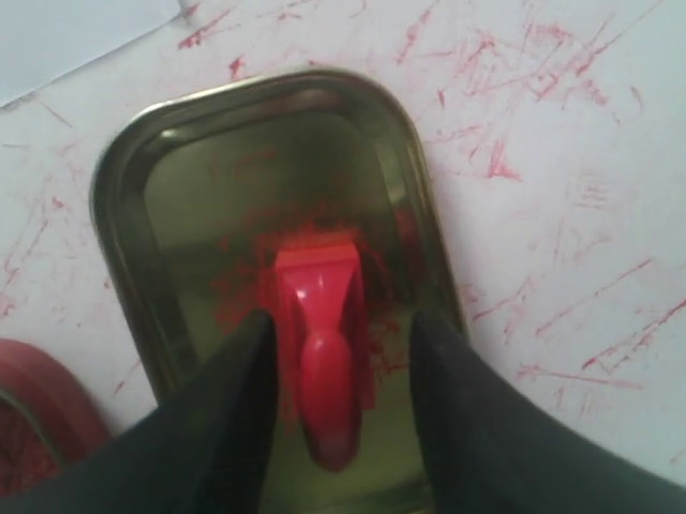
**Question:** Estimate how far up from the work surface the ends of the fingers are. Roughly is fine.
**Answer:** Around 31 mm.

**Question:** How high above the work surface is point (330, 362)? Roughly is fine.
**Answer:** Around 46 mm.

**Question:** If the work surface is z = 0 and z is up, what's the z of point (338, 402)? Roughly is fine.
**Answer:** Around 47 mm.

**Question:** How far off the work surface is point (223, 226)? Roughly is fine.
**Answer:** Around 0 mm.

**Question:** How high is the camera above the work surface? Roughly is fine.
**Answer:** Around 143 mm.

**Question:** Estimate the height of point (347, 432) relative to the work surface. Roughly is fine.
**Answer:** Around 46 mm.

